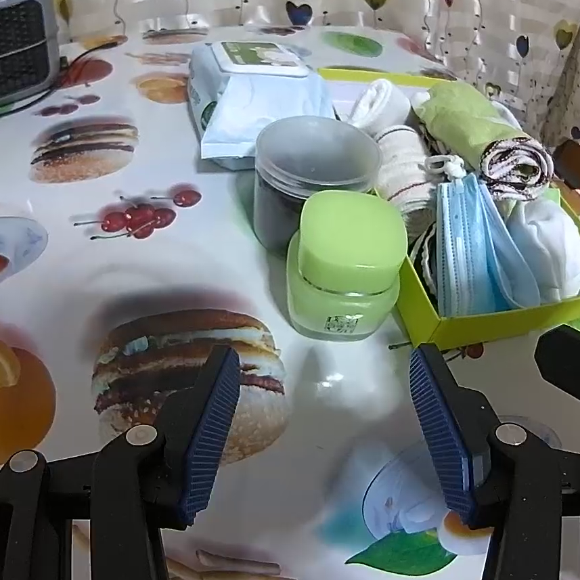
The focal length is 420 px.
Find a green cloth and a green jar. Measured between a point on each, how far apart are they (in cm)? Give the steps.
Green cloth: pixel (457, 114), depth ≈ 23.5 cm
Green jar: pixel (348, 252), depth ≈ 17.1 cm
Difference in the image plane ≈ 10.9 cm
Depth difference = 23.5 − 17.1 = 6.4 cm
Distance = √(difference in the image plane² + depth difference²) = √(10.9² + 6.4²) = 12.6 cm
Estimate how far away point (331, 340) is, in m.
0.205
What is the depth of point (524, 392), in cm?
19.9
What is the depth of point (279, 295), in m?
0.224
